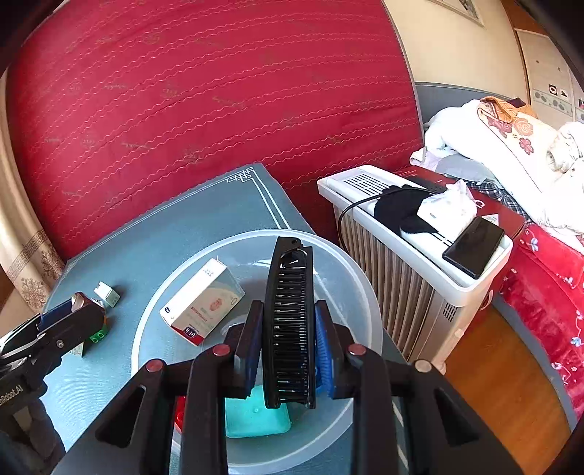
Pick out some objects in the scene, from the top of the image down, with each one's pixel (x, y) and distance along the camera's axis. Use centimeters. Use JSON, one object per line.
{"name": "black cloth", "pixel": [397, 210], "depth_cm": 41.5}
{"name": "white plastic bag", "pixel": [449, 212], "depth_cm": 30.7}
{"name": "black smartphone", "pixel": [473, 249], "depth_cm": 28.2}
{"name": "clear plastic bowl", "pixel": [350, 299], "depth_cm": 16.8}
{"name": "white medicine box", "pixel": [197, 308], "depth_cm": 17.9}
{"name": "teal soap bar", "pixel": [250, 417], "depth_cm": 12.1}

